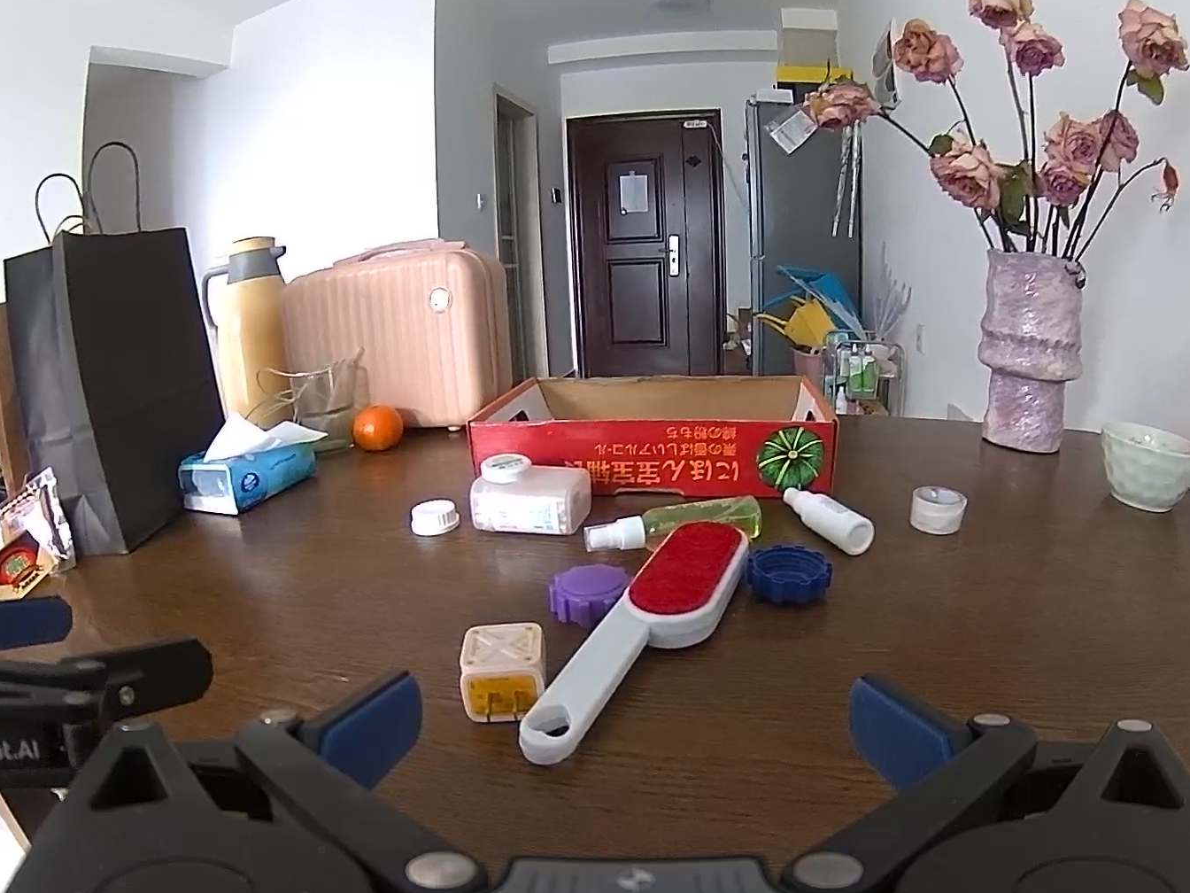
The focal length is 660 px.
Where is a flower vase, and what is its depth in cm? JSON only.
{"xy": [1031, 353], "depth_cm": 65.1}
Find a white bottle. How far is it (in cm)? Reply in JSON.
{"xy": [829, 518], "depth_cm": 47.5}
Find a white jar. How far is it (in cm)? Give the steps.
Position in the image: (532, 499)
Edge pixels: (469, 490), (590, 498)
Apparent span = sqrt((590 - 469)**2 + (498 - 490)**2) = 121 px
Actual span ~ 9.7 cm
Distance from the camera = focal length * actual span / apparent span = 660 * 9.7 / 121 = 52.9 cm
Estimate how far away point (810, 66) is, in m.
2.819
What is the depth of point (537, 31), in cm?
363.1
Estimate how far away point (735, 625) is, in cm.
38.4
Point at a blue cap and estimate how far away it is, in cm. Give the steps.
Position in the image: (789, 574)
Edge pixels: (745, 575), (832, 575)
Apparent span = 832 - 745 = 87 px
Actual span ~ 5.5 cm
Distance from the camera = focal length * actual span / apparent span = 660 * 5.5 / 87 = 41.7 cm
